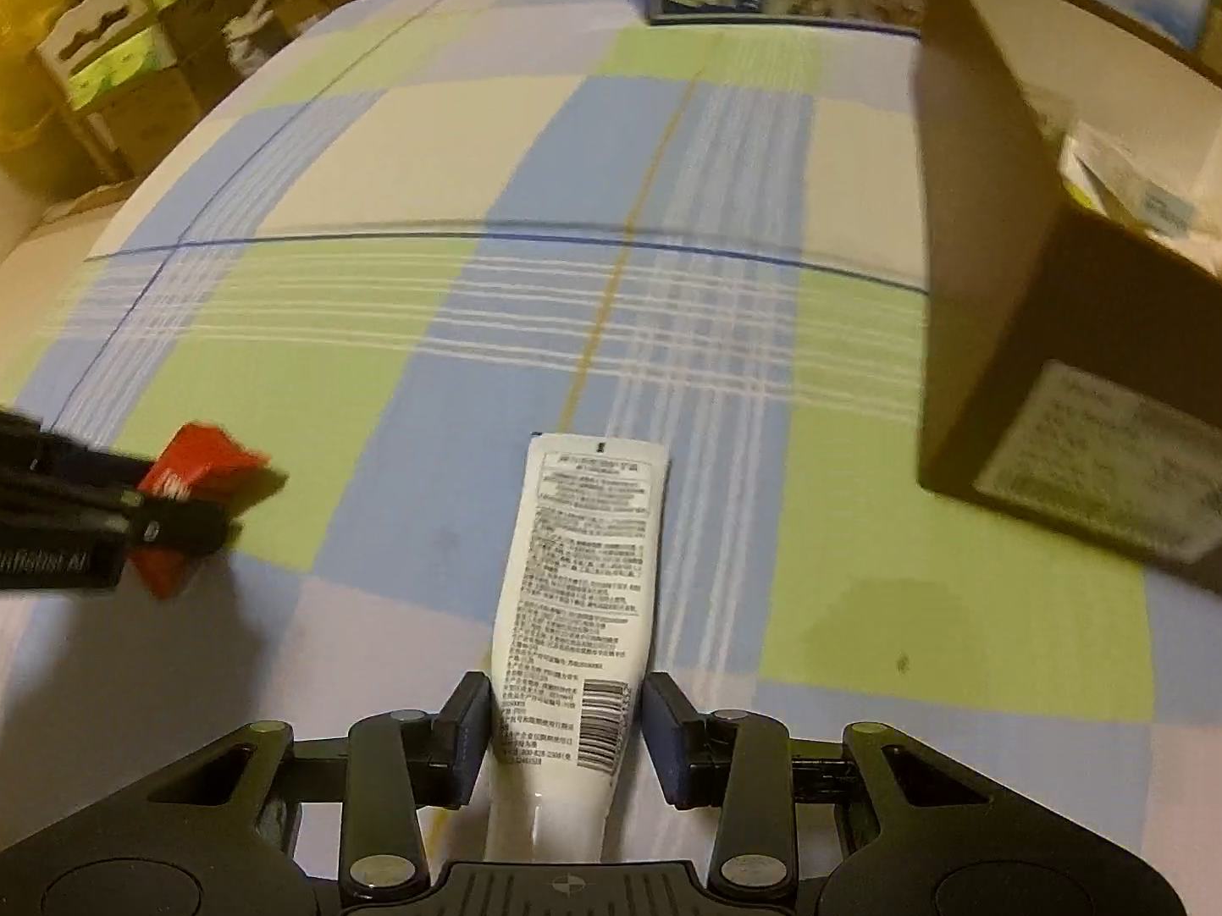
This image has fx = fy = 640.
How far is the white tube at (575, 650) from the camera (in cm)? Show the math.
Physical size ≈ 3.7 cm
Edges: (493, 643), (646, 657)
Apparent size = √((646 - 493)² + (657 - 643)²) = 154 px
Depth = focal length · physical size / apparent size = 640 · 3.7 / 154 = 15.4 cm
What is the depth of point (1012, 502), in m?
0.170
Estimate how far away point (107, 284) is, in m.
0.318
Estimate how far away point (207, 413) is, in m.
0.245
